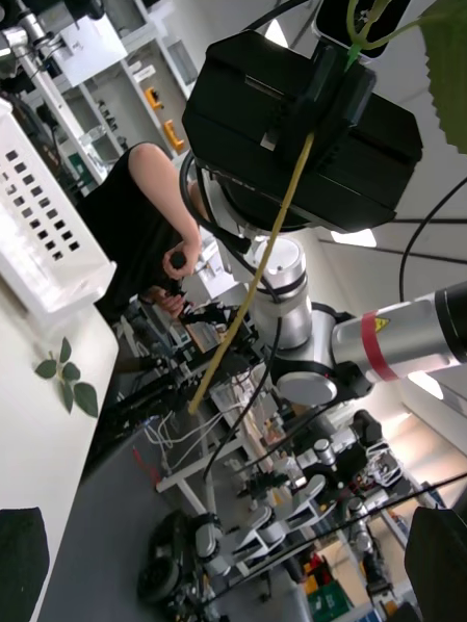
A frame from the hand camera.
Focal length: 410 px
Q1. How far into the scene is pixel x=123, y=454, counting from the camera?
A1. 2539 millimeters

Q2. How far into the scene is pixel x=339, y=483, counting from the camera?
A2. 2110 millimeters

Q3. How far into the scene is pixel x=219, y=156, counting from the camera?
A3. 205 millimeters

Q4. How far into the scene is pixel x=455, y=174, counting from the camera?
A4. 3258 millimeters

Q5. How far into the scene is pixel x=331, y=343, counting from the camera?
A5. 536 millimeters

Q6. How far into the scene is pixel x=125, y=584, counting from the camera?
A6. 1813 millimeters

